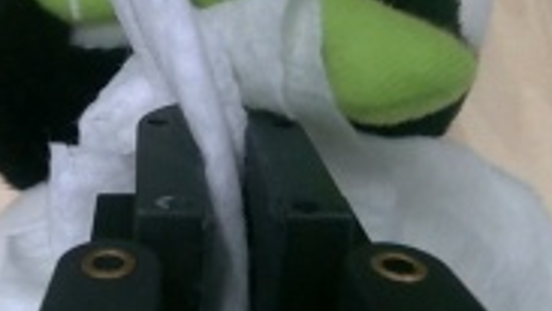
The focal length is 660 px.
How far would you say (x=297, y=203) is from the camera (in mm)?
78

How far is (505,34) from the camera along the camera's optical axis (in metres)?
0.260

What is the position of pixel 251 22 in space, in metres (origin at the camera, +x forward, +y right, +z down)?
(0.096, -0.004, -0.019)

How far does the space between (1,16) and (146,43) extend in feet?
0.148

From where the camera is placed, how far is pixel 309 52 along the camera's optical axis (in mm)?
99

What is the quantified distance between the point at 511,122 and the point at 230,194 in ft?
0.594

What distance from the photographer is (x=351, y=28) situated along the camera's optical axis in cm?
11.2

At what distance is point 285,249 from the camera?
0.076 meters

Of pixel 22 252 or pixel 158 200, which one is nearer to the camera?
pixel 158 200

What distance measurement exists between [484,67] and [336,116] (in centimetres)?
17.1

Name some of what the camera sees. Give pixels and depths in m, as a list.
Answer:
- white tissue (173, 31): 0.093 m

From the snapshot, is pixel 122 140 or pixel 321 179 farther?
pixel 122 140

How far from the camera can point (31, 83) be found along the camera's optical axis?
131 mm

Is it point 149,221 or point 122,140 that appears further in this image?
point 122,140

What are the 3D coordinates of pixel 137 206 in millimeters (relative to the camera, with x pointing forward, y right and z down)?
(75, -16, 6)

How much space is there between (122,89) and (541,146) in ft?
0.599

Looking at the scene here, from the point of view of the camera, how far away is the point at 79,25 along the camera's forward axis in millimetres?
132

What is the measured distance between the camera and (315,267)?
0.252 feet
